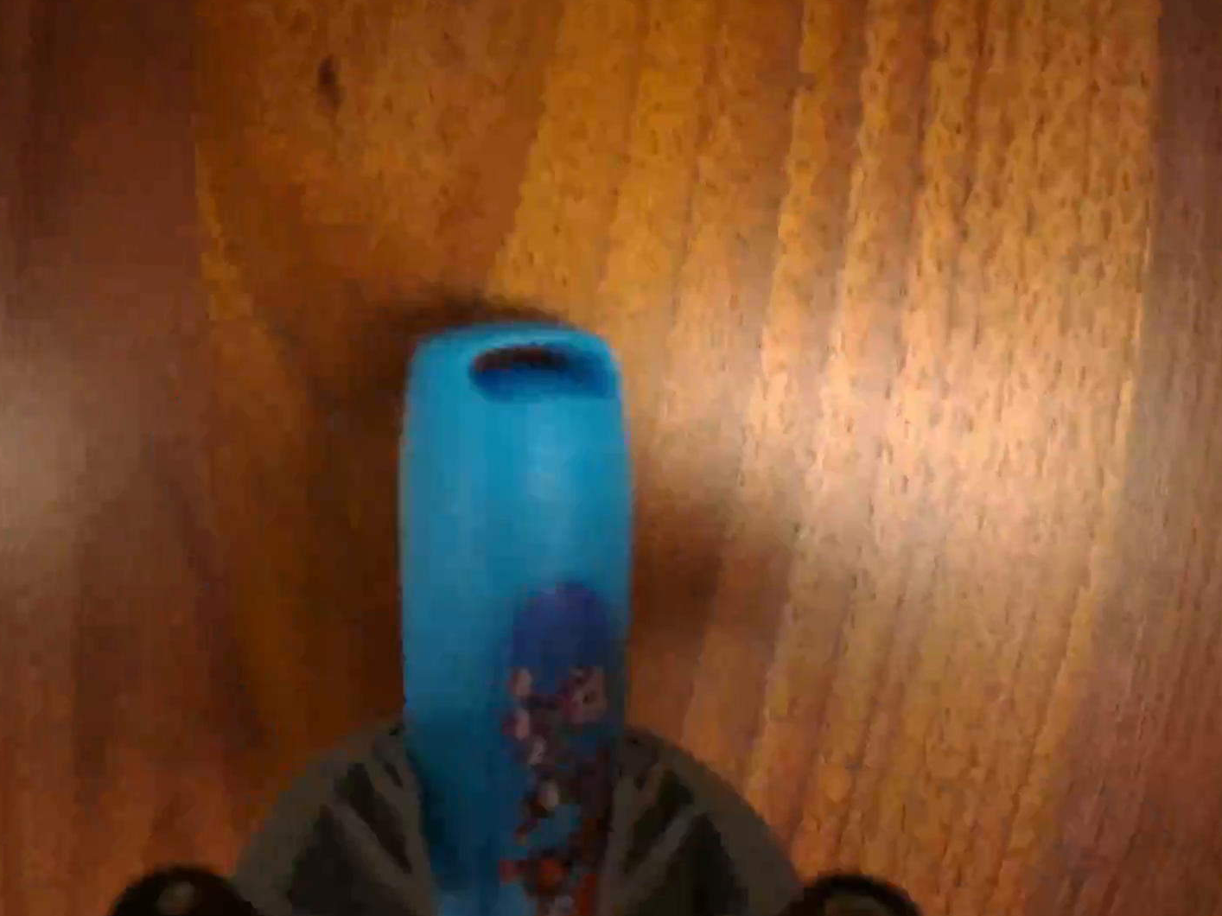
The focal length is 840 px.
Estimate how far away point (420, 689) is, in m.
0.094
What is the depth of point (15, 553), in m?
0.114
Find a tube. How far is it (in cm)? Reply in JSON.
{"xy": [514, 521], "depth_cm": 8.4}
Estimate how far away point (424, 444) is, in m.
0.087
